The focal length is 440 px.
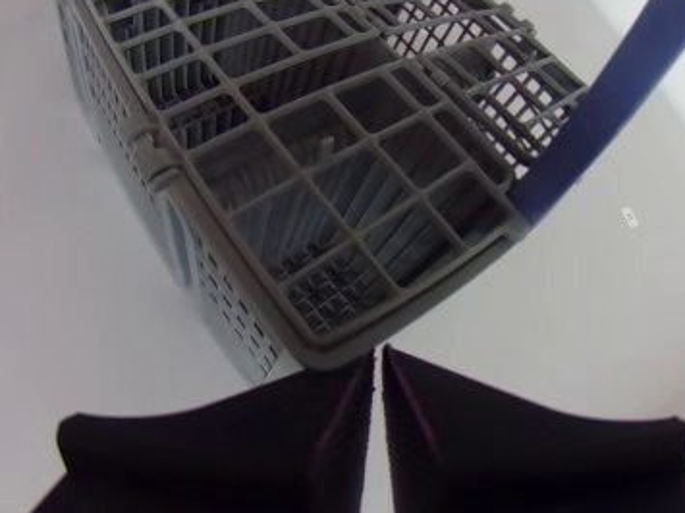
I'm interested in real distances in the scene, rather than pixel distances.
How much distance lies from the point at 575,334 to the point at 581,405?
0.150 ft

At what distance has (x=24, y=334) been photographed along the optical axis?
16.3cm

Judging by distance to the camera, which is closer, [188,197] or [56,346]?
[188,197]

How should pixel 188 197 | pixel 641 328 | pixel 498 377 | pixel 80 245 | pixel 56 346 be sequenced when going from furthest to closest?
pixel 641 328 → pixel 498 377 → pixel 80 245 → pixel 56 346 → pixel 188 197

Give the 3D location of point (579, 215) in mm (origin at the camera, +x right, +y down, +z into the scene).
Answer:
(173, -30, 287)

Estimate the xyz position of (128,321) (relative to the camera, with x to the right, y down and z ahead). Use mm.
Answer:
(-98, 30, 181)

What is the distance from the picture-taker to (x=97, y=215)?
0.644 feet

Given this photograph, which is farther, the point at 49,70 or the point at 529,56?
the point at 49,70

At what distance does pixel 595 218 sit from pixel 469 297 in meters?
0.14

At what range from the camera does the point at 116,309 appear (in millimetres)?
182

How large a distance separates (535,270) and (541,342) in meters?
0.05

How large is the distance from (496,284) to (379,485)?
0.425ft

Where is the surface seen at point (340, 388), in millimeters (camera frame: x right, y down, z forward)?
(-1, 23, 73)

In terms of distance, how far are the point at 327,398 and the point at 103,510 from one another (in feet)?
0.13

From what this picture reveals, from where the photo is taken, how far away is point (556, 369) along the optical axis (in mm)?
229

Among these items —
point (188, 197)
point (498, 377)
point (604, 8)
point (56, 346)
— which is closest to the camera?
point (188, 197)

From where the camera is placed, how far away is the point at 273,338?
87 millimetres

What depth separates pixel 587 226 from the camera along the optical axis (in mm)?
286

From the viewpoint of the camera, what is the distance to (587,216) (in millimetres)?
289

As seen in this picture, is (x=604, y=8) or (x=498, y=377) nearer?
(x=498, y=377)

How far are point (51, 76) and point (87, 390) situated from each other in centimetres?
19.6

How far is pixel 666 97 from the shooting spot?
0.45 meters

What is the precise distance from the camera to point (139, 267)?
0.19 meters
